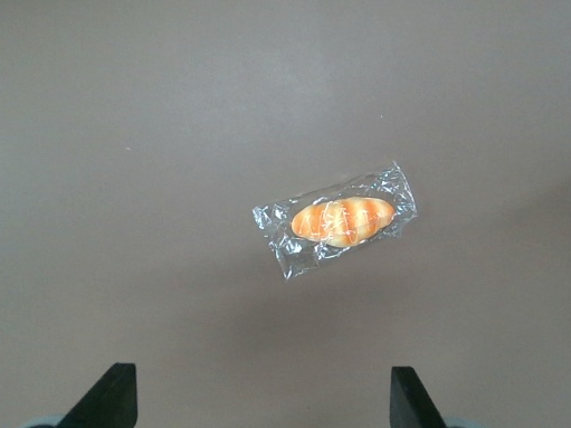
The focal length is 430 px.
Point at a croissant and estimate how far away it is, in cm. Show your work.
Location: (342, 222)
Edge pixels: (294, 231), (393, 214)
Apparent size = √((393 - 294)² + (231 - 214)²) = 100 px
Physical size ≈ 13.0 cm
Distance from the camera = focal length × physical size / apparent size = 430 × 13.0 / 100 = 55.9 cm
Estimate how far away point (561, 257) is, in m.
0.593
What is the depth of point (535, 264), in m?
0.593
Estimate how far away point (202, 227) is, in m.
0.578
